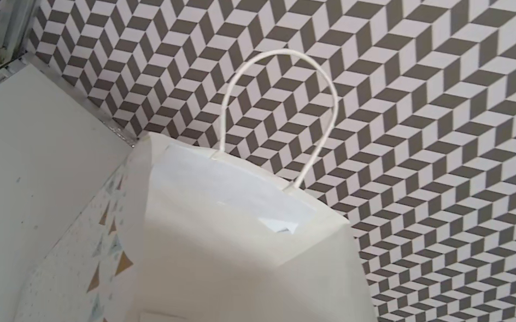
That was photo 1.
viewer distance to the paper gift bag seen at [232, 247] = 365 mm
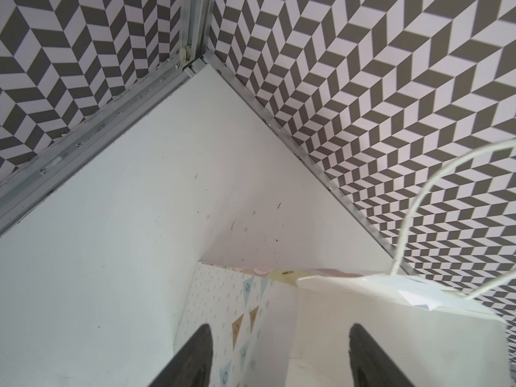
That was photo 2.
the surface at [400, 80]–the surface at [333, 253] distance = 303 mm
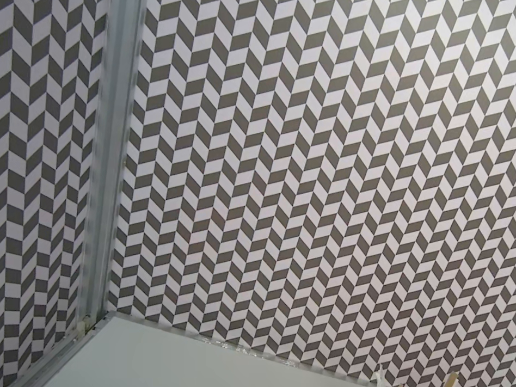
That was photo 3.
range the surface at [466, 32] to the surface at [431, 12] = 59 mm
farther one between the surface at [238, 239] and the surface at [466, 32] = The surface at [238, 239]
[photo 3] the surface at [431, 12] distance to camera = 507 mm
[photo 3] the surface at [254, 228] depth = 644 mm
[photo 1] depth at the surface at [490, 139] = 497 mm
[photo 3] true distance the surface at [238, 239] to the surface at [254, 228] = 34 mm
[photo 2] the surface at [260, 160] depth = 417 mm
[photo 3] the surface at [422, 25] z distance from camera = 515 mm
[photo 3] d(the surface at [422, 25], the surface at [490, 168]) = 238 mm
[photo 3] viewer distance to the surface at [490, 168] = 544 mm
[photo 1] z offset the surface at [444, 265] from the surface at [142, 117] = 84 mm
